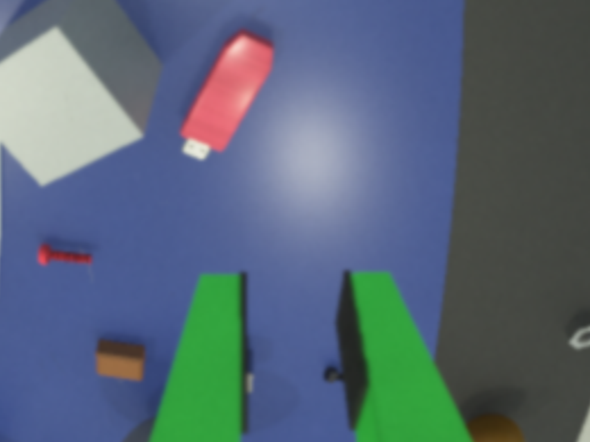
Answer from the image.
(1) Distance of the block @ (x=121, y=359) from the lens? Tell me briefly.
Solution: The block @ (x=121, y=359) sits 26.6cm from the camera.
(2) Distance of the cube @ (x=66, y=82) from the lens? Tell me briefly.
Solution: The cube @ (x=66, y=82) sits 13.8cm from the camera.
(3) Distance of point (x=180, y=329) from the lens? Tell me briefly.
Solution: Point (x=180, y=329) sits 26.6cm from the camera.
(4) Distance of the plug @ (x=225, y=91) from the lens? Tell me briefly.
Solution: The plug @ (x=225, y=91) sits 17.6cm from the camera.
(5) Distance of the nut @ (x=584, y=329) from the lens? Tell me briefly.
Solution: The nut @ (x=584, y=329) sits 27.0cm from the camera.
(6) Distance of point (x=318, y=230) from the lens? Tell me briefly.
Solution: Point (x=318, y=230) sits 22.5cm from the camera.
